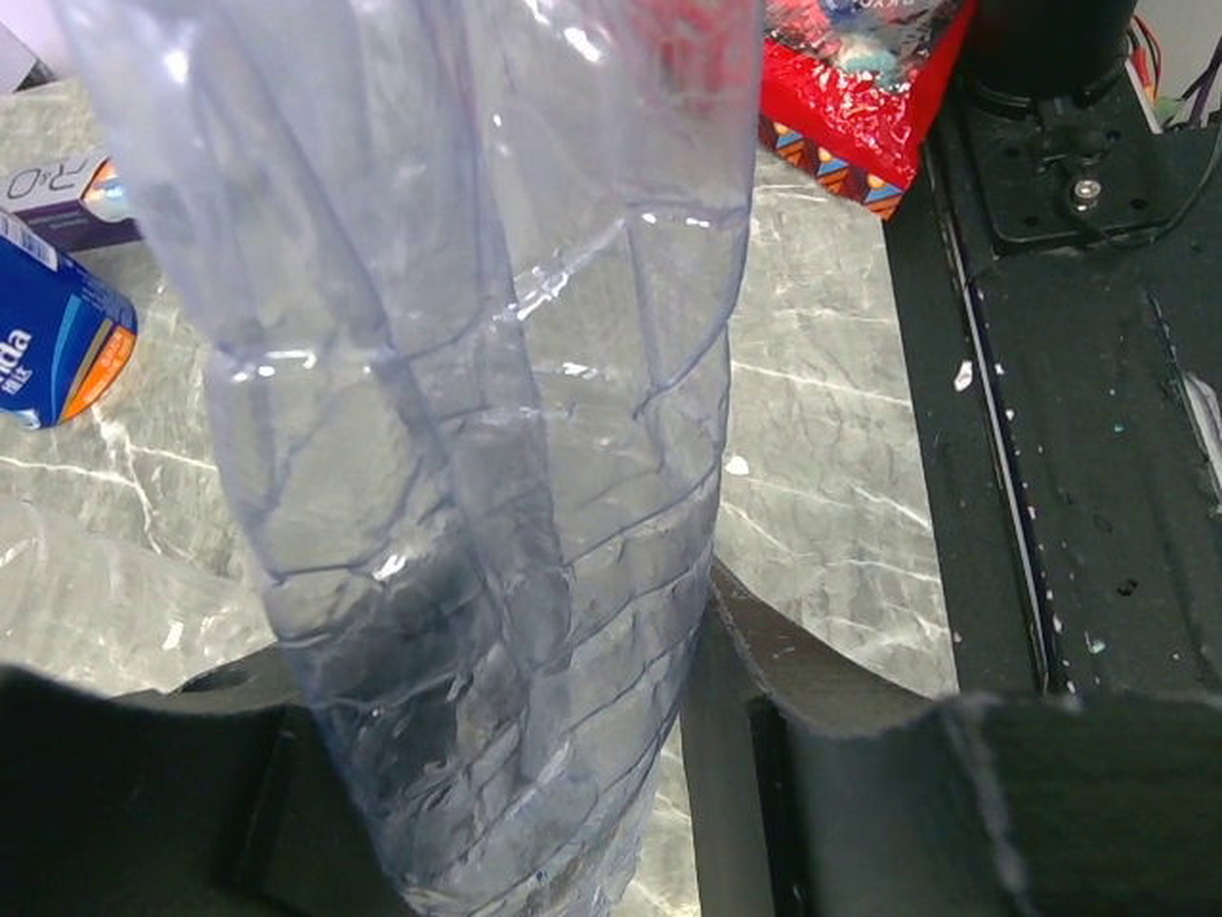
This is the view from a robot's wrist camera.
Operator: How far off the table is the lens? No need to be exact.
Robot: around 29 cm
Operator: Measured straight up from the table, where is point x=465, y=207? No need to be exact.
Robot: around 25 cm
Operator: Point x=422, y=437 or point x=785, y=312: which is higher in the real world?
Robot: point x=422, y=437
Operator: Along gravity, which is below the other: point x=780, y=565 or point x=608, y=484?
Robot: point x=780, y=565
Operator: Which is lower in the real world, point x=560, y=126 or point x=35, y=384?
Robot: point x=35, y=384
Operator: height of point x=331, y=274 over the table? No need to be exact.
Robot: around 25 cm
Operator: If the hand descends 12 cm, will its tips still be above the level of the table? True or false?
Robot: true
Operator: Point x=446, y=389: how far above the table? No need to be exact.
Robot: around 24 cm
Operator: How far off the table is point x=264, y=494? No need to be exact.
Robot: around 24 cm
